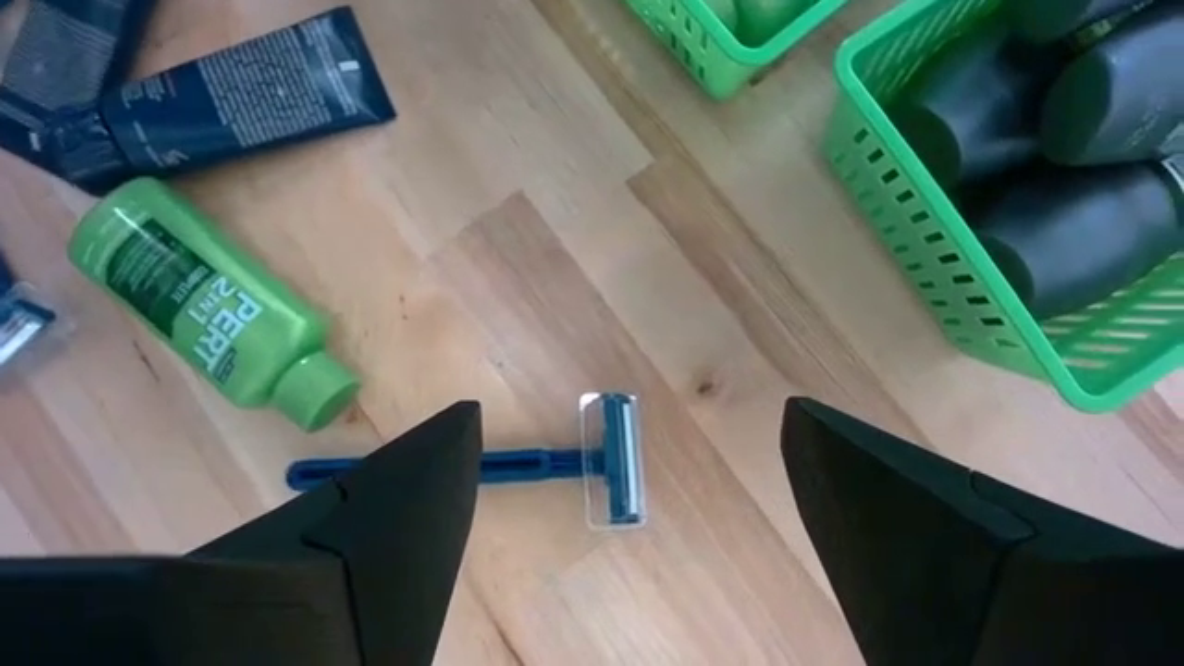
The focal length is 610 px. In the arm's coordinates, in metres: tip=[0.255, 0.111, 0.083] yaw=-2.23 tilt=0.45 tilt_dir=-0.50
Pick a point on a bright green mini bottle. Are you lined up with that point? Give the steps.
Bright green mini bottle: at (204, 315)
Where the gripper would land: (642, 409)
Offset right in the picture ≈ -0.133 m
Offset up in the picture ≈ 0.028 m
Picture right, in the arm's axes = (cos(yaw), sin(yaw)) = (cos(-2.23), sin(-2.23)) = (-0.612, -0.790)
Picture up, in the arm's axes = (-sin(yaw), cos(yaw)) = (0.790, -0.612)
Move = offset right × picture right + offset up × picture up = -0.133 × (-0.612, -0.790) + 0.028 × (0.790, -0.612) = (0.104, 0.088) m
Goal = tip + move = (0.255, 0.111) + (0.104, 0.088) = (0.359, 0.199) m
Distance to move = √(0.104² + 0.088²) = 0.136 m
Lined up (within 0.02 m)? 0.136 ≥ 0.02, so no
